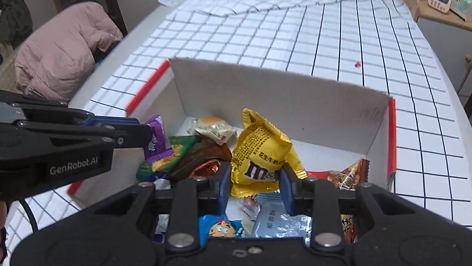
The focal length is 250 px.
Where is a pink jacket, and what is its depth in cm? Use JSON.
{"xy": [55, 60], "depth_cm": 72.1}
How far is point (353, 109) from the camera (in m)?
0.269
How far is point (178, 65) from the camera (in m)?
0.311
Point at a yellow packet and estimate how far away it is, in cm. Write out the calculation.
Position in the image: (263, 148)
Opposite edges: (232, 153), (295, 152)
Size in the image = √((295 − 232)² + (153 − 152)²) = 63 px
Physical size ≈ 3.8 cm
Depth = focal length × physical size ÷ size in the image = 250 × 3.8 ÷ 63 = 15.1 cm
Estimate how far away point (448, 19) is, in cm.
55.8
